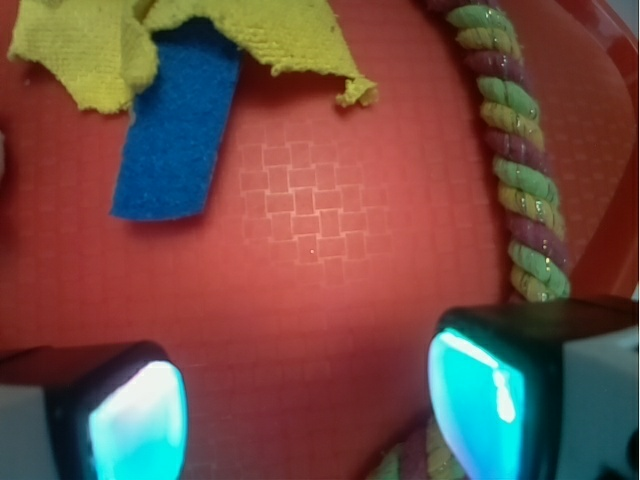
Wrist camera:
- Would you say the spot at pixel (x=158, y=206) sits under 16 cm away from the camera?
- yes
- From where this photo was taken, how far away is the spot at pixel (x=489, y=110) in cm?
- 11.3 cm
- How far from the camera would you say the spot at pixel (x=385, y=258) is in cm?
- 11.4 cm
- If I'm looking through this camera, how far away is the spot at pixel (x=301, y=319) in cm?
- 11.0 cm
